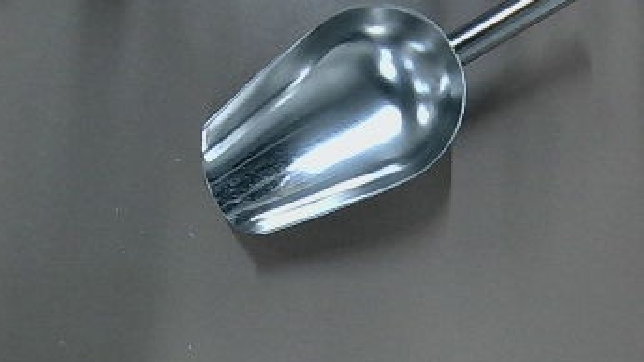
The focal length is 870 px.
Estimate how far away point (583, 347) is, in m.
0.475
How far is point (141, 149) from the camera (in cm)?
48.8
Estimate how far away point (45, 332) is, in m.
0.476
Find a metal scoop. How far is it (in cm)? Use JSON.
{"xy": [358, 107], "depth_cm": 46.0}
